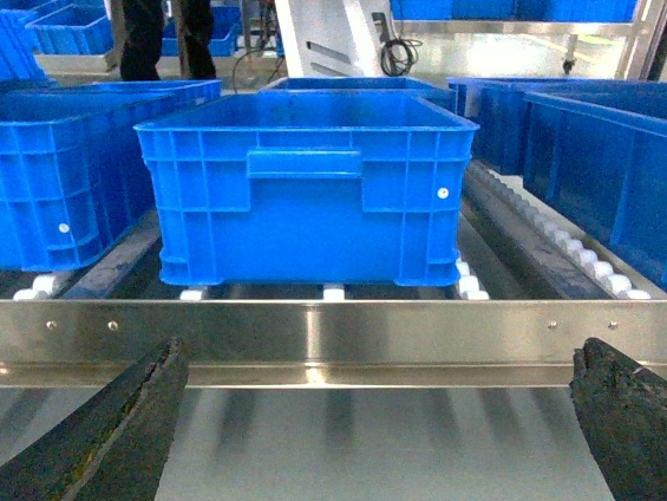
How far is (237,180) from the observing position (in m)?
0.448

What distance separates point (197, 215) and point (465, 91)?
768mm

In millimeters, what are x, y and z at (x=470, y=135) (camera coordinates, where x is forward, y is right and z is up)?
(437, 127, 107)

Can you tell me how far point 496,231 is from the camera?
0.657 m

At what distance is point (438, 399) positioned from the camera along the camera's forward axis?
81.5cm

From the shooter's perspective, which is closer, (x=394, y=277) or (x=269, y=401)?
(x=394, y=277)

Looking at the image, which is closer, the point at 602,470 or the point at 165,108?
the point at 602,470

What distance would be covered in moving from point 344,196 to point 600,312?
0.857 feet

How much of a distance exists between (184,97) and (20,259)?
1.587ft

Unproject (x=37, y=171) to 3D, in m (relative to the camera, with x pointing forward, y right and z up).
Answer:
(0.477, -0.300, 0.080)

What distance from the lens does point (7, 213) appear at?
0.494 m

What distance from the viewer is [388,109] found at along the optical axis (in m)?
0.845

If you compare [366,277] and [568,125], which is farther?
[568,125]

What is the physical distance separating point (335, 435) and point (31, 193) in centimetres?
54.5

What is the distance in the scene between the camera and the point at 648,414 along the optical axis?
0.078 meters

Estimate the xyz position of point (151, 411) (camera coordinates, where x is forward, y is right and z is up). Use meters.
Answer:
(0.083, -0.032, -0.028)

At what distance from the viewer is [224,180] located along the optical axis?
0.448 meters

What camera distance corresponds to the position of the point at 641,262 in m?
0.542

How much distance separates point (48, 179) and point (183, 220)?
6.02 inches

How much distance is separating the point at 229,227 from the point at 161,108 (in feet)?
1.335

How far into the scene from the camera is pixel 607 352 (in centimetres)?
9.2

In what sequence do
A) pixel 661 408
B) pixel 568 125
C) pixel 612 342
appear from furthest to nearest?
pixel 568 125 → pixel 612 342 → pixel 661 408

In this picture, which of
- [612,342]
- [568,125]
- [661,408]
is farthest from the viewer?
[568,125]
